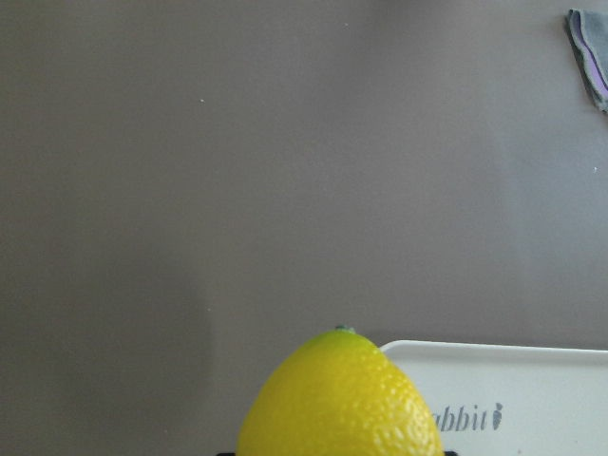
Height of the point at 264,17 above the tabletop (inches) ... 0.0
